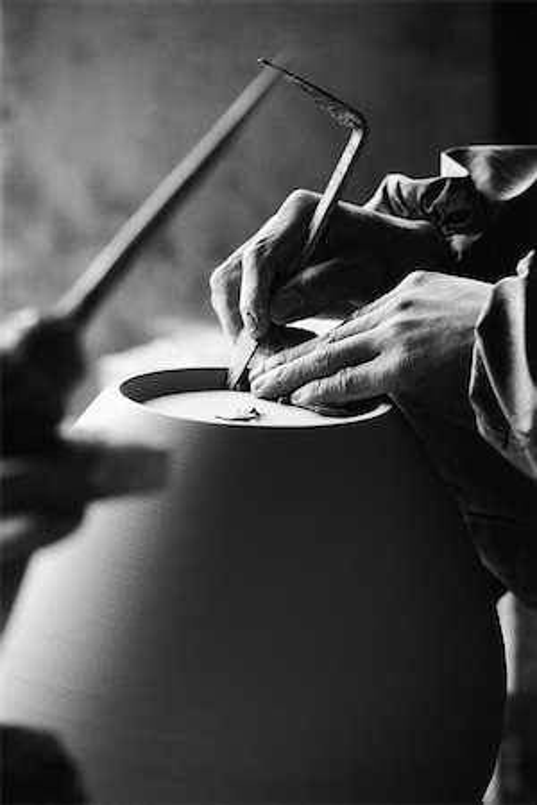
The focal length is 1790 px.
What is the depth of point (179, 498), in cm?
115.5
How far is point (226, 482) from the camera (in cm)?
115.5
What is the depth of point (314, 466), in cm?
116.7
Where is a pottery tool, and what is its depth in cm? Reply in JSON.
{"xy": [324, 203], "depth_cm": 134.1}
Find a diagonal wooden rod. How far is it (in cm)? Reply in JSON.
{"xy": [158, 208], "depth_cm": 102.5}
